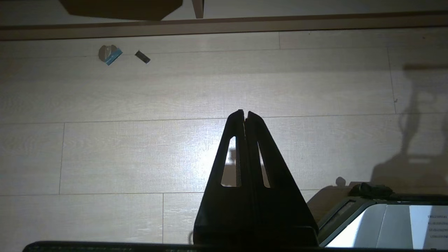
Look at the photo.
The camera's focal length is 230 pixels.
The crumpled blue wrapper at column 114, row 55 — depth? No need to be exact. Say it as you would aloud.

Twenty-six inches.

